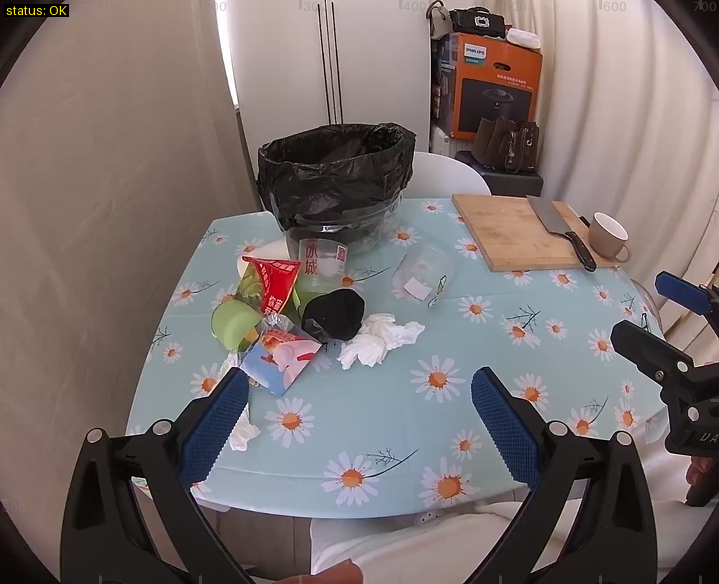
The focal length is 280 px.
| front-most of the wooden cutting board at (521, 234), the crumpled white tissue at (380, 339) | the crumpled white tissue |
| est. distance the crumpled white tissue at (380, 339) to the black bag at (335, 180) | 210 mm |
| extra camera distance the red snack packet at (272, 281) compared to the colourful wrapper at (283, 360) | 58 mm |
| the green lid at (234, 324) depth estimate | 328 mm |
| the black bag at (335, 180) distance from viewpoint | 338 mm |
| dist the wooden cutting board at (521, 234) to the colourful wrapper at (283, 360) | 500 mm |
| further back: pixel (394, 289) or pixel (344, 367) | pixel (394, 289) |
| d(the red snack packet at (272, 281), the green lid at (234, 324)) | 83 mm |
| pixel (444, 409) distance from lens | 296 mm |
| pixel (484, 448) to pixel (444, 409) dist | 71 mm |
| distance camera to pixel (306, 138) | 488 mm |
